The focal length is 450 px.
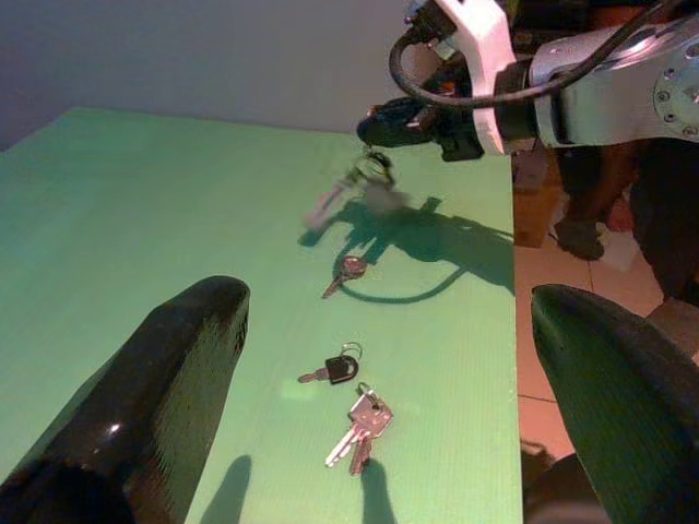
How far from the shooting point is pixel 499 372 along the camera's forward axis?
0.299m

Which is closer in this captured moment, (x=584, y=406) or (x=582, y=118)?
(x=584, y=406)

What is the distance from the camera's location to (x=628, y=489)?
68 mm

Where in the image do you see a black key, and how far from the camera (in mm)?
[330, 370], 299 mm

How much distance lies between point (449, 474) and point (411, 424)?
3.5cm

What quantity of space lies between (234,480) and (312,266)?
17.2 cm

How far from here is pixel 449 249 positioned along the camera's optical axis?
381 millimetres

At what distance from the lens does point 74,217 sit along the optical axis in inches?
16.62

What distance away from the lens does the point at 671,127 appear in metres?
0.226

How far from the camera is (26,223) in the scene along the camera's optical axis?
41.8 cm

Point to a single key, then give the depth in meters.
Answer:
(346, 274), 0.361 meters

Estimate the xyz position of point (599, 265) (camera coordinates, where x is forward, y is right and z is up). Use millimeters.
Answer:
(1042, 572, -5)

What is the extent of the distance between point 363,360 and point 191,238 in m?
0.200

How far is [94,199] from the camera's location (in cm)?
44.3

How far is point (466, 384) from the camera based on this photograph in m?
0.293

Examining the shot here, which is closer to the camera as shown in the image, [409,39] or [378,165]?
[409,39]

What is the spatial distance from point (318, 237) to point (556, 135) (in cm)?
20.8

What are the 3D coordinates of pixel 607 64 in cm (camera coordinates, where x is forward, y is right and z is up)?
(23.0, 13.2, 10.4)

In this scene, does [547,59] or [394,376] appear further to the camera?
[394,376]
